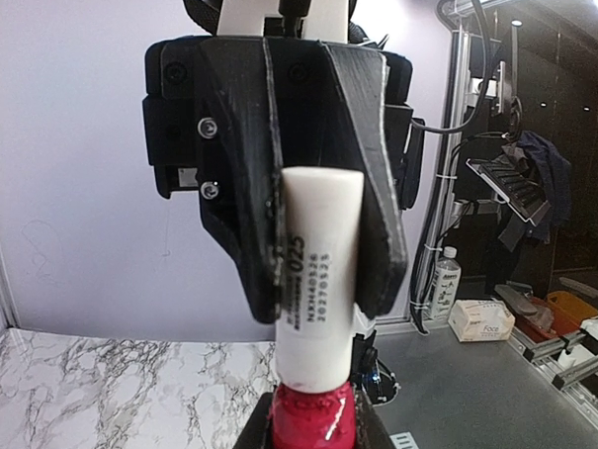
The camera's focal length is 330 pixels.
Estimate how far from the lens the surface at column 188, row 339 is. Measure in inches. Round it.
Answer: The range from the camera to the surface at column 188, row 339 is 27 inches.
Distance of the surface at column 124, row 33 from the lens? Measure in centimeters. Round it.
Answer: The distance between the lens and the surface at column 124, row 33 is 49 centimeters.
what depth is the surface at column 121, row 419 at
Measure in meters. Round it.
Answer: The camera sees the surface at column 121, row 419 at a depth of 0.42 meters.
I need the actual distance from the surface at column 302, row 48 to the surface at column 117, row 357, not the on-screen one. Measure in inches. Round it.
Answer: A straight line from the surface at column 302, row 48 to the surface at column 117, row 357 would be 26 inches long.
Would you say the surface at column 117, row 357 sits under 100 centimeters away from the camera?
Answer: yes
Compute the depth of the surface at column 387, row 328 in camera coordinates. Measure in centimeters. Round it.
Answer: The distance from the camera to the surface at column 387, row 328 is 74 centimeters.
